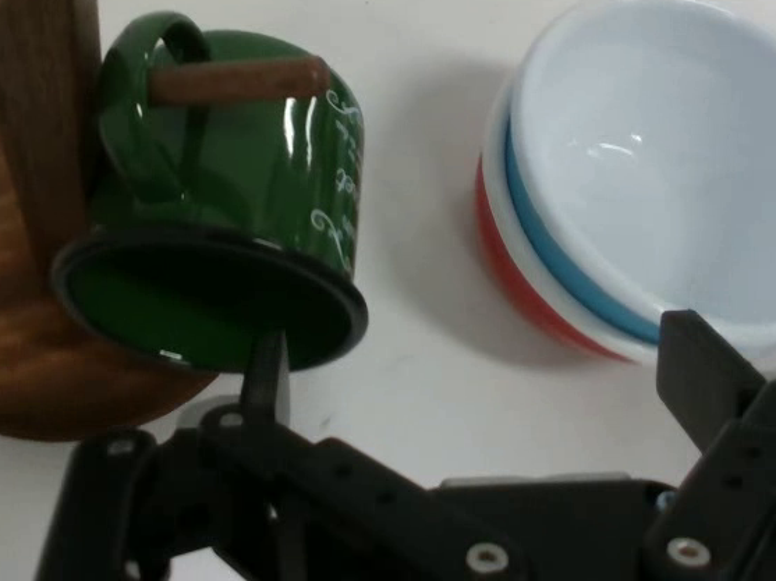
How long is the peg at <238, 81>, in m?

Approximately 0.044 m

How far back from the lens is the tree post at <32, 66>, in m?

Approximately 0.186 m

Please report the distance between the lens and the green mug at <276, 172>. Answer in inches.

Approximately 8.7 in

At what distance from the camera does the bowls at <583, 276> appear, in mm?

Approximately 290 mm

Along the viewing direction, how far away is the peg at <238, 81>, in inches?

Approximately 7.7 in

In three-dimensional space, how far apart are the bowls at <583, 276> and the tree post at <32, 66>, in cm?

Approximately 19.0 cm

